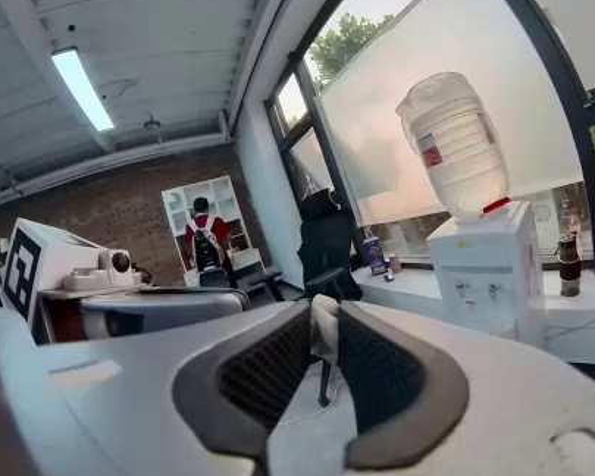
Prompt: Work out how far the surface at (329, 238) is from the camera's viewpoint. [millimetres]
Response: Approx. 1509 millimetres

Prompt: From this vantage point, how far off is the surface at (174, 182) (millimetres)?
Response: Approx. 3097 millimetres

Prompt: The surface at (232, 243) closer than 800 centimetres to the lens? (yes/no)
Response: Yes

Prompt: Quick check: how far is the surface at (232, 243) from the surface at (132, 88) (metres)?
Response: Approx. 2.387 metres

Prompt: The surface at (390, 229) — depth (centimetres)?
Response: Approx. 179.5 centimetres

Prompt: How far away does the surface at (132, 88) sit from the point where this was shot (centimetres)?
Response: Approx. 183.1 centimetres

